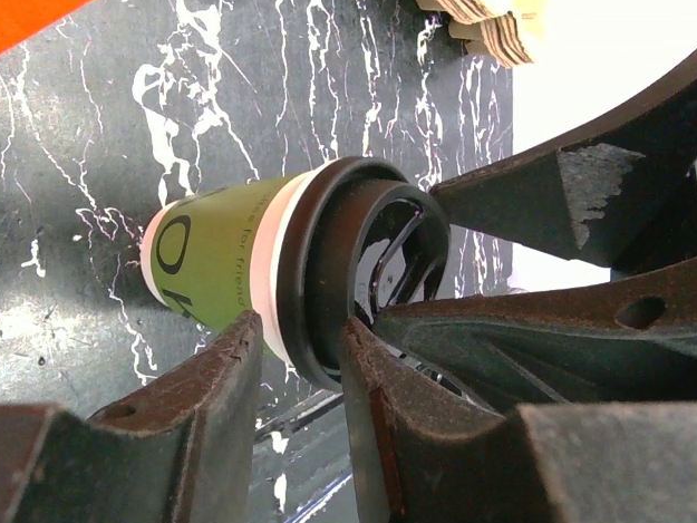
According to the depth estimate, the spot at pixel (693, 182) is 6.5 inches from the camera.
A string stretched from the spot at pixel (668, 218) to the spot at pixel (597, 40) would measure 21.7 inches.
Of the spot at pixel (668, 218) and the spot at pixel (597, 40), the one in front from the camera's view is the spot at pixel (668, 218).
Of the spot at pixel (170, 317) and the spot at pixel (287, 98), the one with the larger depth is the spot at pixel (287, 98).
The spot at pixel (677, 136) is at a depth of 6.3 inches.
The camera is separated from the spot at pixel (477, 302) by 5.5 inches.
